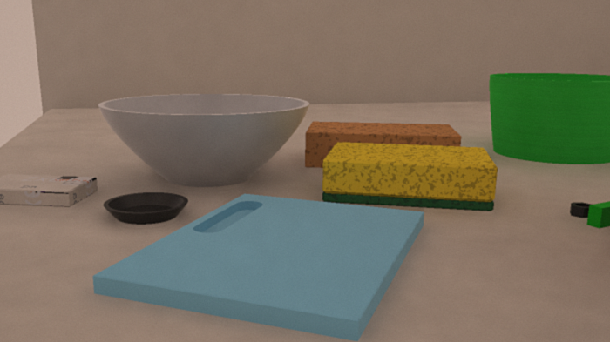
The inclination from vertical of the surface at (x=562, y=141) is 10°.
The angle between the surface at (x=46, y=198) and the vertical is 0°.
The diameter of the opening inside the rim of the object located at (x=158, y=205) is 1.8 inches.
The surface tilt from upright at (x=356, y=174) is 0°.
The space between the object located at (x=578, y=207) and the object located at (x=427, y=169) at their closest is 1.8 inches.
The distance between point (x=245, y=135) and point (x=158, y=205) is 3.0 inches.
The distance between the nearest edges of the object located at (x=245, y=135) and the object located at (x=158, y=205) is 1.3 inches.
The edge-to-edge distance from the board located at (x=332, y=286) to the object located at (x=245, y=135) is 1.4 inches.
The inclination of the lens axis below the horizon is 12°.
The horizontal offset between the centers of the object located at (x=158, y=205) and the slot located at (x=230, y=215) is 2.4 inches.
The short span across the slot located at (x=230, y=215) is 0.7 inches.
